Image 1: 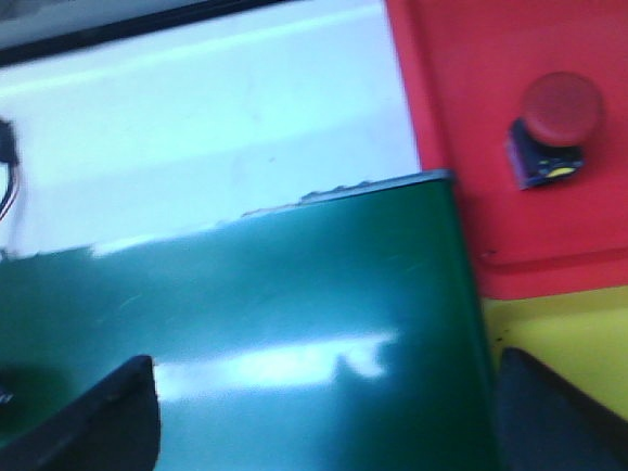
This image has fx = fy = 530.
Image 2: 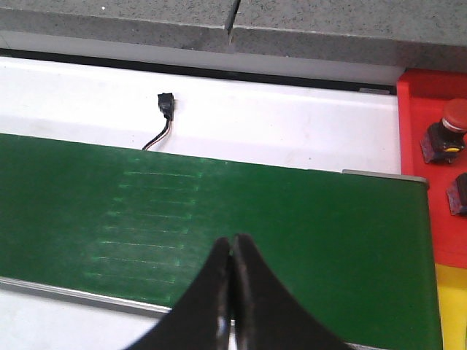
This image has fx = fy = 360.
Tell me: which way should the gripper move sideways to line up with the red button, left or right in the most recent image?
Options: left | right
right
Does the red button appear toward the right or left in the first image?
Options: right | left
right
